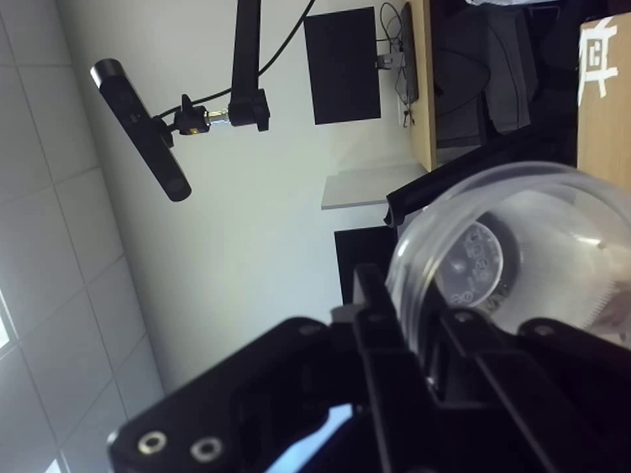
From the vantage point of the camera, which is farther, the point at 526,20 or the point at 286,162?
the point at 286,162

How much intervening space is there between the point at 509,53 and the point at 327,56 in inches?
41.49

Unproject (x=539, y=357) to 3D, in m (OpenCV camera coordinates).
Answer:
(0.054, 0.029, 0.116)

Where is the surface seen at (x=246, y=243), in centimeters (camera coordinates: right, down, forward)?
(-46.3, 4.6, 321.5)

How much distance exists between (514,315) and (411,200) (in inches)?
55.19

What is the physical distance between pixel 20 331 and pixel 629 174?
2865 millimetres

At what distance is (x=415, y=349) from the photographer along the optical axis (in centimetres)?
14.1

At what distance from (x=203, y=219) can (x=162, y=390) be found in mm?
1501

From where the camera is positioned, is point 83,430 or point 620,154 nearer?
point 620,154

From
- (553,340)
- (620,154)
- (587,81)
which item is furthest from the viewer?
(587,81)

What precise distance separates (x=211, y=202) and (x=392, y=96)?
1.308 m

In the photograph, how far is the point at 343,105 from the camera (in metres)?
2.551

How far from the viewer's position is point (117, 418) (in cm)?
330.9

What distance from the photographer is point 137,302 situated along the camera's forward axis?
3.506 m

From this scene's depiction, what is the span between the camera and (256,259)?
127.71 inches

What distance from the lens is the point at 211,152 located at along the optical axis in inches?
119.67

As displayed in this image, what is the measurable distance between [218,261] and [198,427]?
10.696ft

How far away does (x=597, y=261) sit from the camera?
0.178 m

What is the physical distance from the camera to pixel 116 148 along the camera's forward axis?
311.1cm

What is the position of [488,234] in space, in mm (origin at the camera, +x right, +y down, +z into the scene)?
(67, -1, 188)

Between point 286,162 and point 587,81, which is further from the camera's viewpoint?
point 286,162

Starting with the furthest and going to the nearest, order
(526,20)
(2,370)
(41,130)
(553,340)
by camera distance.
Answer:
1. (41,130)
2. (2,370)
3. (526,20)
4. (553,340)

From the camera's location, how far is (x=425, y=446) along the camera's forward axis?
0.244 ft
